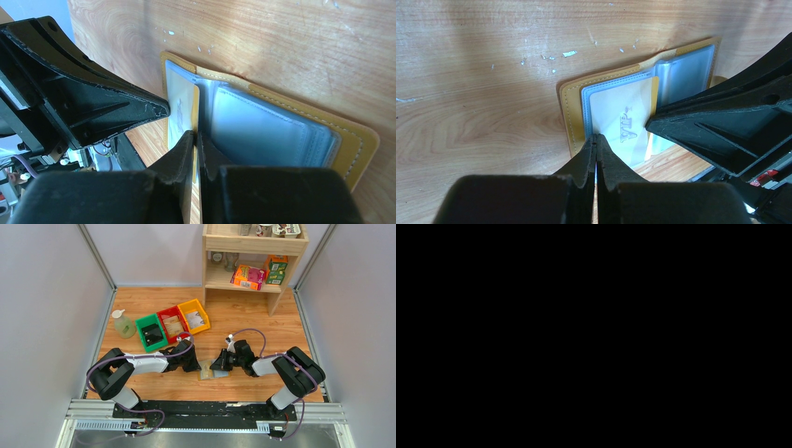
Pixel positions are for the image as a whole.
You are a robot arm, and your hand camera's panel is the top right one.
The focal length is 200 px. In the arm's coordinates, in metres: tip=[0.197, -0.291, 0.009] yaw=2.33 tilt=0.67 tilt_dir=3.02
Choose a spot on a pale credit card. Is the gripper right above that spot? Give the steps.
Pale credit card: pixel (620, 112)
Going straight down, the gripper lands at: (590, 132)
Error right in the picture ~ 0.020 m
Error up in the picture ~ 0.017 m
Picture right, in the arm's axes = (cos(yaw), sin(yaw)) = (cos(2.33), sin(2.33)) = (-0.688, 0.725)
Picture up, in the arm's axes = (-sin(yaw), cos(yaw)) = (-0.725, -0.688)
Move = error right * picture right + error up * picture up = 0.020 * (-0.688, 0.725) + 0.017 * (-0.725, -0.688) = (-0.026, 0.003) m
Goal = tip + move = (0.197, -0.291) + (-0.026, 0.003) = (0.171, -0.288) m
Length of the move = sqrt((-0.026)**2 + 0.003**2) = 0.026 m
Lined up (within 0.02 m)? 0.026 >= 0.02, so no
